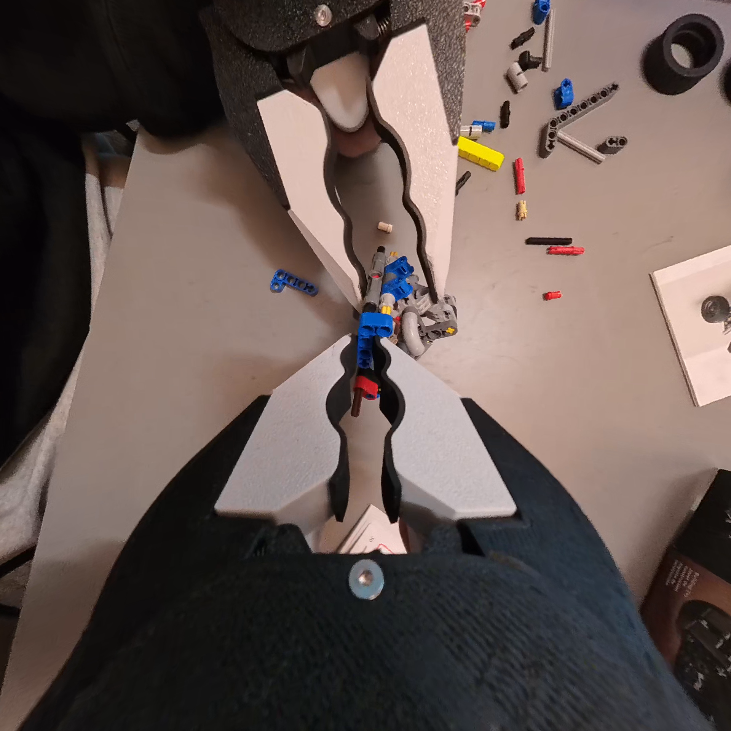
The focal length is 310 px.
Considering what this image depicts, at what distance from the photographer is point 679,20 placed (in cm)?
20.6

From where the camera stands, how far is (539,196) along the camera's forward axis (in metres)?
0.22

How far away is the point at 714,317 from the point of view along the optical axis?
0.22 m

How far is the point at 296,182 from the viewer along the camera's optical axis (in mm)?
134

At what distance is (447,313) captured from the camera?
15.9cm

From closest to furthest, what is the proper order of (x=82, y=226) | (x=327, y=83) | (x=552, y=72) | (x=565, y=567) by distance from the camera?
(x=565, y=567) < (x=327, y=83) < (x=552, y=72) < (x=82, y=226)

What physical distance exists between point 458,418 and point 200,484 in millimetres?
67

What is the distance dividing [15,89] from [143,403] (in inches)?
8.30

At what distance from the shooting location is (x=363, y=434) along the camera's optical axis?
229mm

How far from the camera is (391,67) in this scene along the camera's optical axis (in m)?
0.12

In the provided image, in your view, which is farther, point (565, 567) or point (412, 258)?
point (412, 258)

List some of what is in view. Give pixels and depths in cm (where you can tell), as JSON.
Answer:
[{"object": "blue L-beam", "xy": [292, 282], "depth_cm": 22.1}, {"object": "blue beam", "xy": [366, 344]}, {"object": "yellow beam", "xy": [481, 154], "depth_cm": 21.6}, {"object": "tyre", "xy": [688, 51], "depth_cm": 21.9}]

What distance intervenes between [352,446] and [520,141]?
0.834ft

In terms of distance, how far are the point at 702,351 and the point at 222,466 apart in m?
0.32

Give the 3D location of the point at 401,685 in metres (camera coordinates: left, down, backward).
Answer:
(-0.005, 0.041, -0.040)

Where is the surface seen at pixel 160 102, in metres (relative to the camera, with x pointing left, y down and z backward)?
(0.126, -0.162, -0.189)

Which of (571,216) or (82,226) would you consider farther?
(82,226)

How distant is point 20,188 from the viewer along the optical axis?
234 mm
